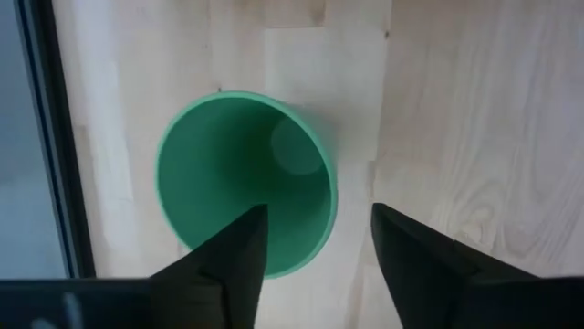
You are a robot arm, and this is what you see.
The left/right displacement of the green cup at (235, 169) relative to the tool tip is 1.8 inches left.
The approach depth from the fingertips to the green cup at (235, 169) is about 3.0 inches.
